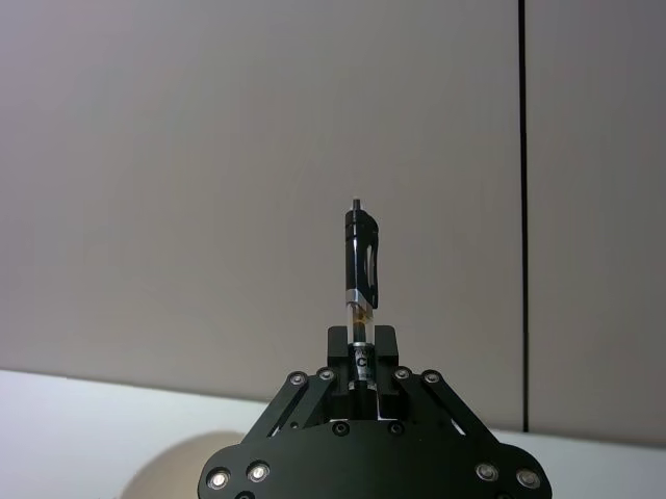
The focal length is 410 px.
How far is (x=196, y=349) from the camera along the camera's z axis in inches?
18.83

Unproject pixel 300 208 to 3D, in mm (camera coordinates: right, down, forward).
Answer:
(-31, -37, 366)

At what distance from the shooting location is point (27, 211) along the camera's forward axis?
48.7 cm

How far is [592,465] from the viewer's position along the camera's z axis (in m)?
0.331

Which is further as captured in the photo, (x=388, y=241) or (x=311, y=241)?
(x=311, y=241)

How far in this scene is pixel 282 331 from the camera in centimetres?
42.5

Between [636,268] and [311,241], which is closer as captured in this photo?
[636,268]

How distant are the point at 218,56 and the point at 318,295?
0.229m

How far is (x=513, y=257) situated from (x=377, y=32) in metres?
0.198

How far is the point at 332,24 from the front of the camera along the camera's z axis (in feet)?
0.990

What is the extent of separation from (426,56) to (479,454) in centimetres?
26.6

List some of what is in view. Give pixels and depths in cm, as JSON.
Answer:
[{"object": "pen", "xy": [360, 273], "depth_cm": 18.2}]

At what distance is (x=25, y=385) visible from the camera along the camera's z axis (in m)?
0.585

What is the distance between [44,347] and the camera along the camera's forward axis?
58.2cm

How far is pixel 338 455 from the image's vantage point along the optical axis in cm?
10.7

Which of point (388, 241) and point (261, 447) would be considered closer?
point (261, 447)

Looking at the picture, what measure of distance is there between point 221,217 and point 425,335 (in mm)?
223

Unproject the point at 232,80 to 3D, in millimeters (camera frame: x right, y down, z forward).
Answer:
(-86, -143, 344)
